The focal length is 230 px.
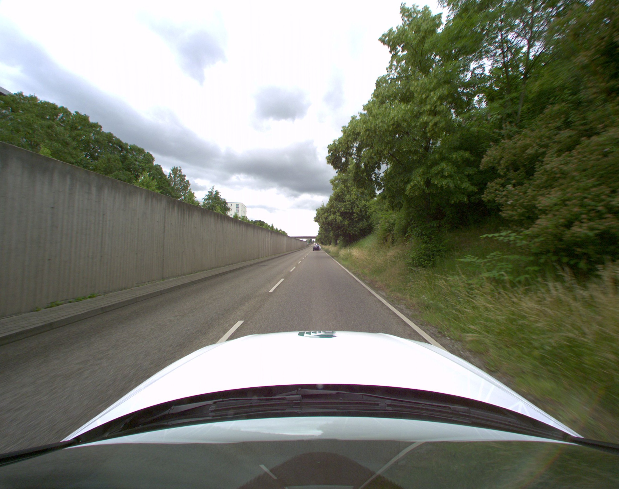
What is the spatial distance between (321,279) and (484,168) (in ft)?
23.3

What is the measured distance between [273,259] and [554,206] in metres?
23.1

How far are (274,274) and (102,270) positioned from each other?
693 cm

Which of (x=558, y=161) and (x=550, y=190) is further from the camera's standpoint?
(x=558, y=161)

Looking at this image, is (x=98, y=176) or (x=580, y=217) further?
(x=98, y=176)

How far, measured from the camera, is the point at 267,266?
16.8 m

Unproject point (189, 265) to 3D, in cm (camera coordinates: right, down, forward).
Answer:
(-588, 105, 1096)

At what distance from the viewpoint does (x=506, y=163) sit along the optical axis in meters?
5.32

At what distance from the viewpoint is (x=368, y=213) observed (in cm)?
2558

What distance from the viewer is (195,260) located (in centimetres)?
1154

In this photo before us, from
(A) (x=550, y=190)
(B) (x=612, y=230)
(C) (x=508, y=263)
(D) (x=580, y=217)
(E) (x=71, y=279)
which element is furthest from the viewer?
(E) (x=71, y=279)

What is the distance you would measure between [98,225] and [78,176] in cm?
128

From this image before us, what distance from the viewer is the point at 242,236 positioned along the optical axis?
18.7 meters

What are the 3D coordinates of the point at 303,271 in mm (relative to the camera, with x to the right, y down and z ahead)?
(-583, 1621, 13253)

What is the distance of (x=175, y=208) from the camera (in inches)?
386

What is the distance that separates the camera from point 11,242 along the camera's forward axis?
4.49 metres

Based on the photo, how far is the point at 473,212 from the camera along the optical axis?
9.93 meters

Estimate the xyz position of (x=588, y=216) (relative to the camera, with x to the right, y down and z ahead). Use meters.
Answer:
(3.83, -0.36, 3.23)

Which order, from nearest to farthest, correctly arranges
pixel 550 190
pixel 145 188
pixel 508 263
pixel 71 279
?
pixel 550 190 → pixel 508 263 → pixel 71 279 → pixel 145 188

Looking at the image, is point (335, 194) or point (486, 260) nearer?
point (486, 260)

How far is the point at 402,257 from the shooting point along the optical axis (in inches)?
436

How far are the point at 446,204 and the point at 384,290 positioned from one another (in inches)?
230

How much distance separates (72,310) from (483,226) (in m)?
12.5
